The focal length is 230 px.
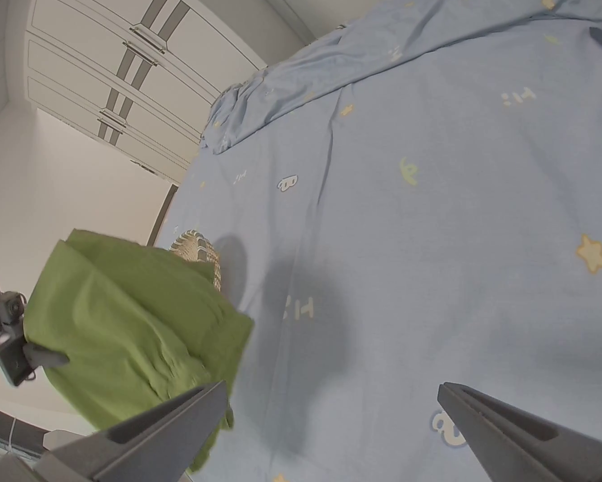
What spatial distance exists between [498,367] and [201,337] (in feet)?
0.88

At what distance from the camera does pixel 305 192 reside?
0.40 metres

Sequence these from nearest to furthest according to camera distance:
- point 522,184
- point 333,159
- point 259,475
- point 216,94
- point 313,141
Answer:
point 522,184 < point 259,475 < point 333,159 < point 313,141 < point 216,94

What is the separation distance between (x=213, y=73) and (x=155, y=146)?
0.94 m

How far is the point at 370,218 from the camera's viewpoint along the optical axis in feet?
0.96

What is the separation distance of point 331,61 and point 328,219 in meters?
0.47

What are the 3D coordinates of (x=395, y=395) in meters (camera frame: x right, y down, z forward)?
(0.089, 0.146, 0.180)

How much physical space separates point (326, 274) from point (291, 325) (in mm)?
84

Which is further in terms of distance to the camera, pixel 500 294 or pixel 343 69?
pixel 343 69

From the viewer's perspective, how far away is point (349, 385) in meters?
0.21

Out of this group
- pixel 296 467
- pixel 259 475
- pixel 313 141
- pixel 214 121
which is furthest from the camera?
pixel 214 121

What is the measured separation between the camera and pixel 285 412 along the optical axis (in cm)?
24.7

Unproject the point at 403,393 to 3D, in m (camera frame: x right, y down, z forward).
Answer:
(0.095, 0.142, 0.177)

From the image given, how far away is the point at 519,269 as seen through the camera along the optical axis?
0.513 feet

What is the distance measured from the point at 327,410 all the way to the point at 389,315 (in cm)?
12.8

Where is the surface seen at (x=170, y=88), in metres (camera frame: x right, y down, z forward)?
(-0.785, -0.915, 1.194)

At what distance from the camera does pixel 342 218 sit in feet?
1.06

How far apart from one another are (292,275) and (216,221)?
1.145 feet

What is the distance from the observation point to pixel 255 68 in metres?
1.04

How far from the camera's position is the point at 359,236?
29.0cm

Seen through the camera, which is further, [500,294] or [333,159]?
[333,159]

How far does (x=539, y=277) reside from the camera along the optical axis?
141mm

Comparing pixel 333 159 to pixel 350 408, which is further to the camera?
pixel 333 159
